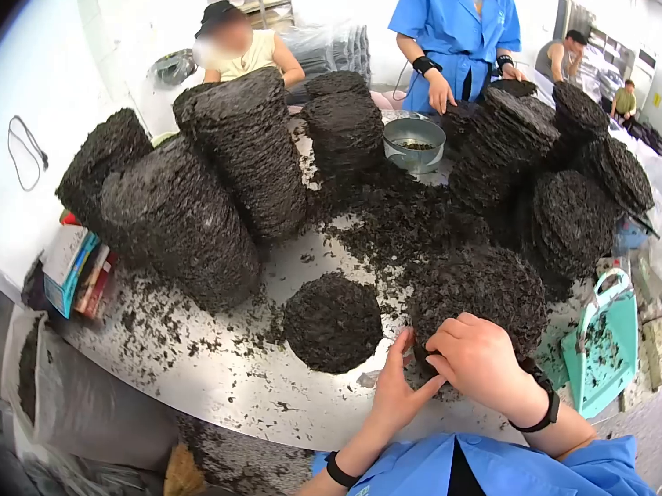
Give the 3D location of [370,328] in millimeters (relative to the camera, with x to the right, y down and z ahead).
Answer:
(77, 161, 520)

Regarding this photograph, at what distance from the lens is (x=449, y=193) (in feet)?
2.278

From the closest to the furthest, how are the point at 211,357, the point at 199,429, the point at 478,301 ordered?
the point at 478,301, the point at 211,357, the point at 199,429

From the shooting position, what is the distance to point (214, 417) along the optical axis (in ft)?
1.510

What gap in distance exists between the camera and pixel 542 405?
0.637 feet

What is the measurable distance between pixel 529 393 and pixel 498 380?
48 mm

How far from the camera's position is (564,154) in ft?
1.995

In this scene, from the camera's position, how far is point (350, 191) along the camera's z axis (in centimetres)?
73.7

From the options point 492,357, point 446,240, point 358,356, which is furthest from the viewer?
point 446,240

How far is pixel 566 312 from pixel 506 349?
45.2cm

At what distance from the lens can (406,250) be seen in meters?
0.623

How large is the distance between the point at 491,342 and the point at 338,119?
620mm

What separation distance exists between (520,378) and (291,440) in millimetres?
425

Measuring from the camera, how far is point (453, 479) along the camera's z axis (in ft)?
0.585

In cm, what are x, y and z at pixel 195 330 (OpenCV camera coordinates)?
(-33.6, 19.8, 58.4)

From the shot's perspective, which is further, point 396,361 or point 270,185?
point 270,185

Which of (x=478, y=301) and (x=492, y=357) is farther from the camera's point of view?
(x=478, y=301)

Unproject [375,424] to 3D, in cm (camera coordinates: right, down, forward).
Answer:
(5.3, 23.1, 29.6)

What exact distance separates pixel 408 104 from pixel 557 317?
1055mm

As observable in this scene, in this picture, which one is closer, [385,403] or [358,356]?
[385,403]

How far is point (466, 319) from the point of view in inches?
10.63

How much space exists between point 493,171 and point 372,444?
61.1cm

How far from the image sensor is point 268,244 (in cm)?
68.8
